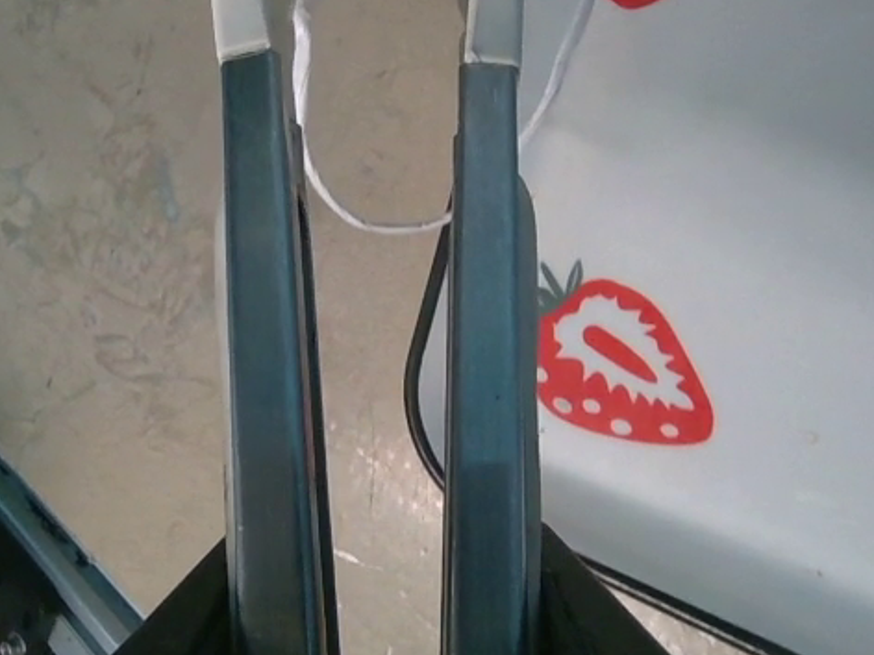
The thin white handle at (x=369, y=226) is at a depth of 0.269 m.
For the tool tip to get to the tray at (x=823, y=115), move it 0.115 m to the right, 0.031 m up and 0.126 m forward.
The TCP must translate sideways to align with the thin white handle at (x=369, y=226), by 0.007 m to the left.
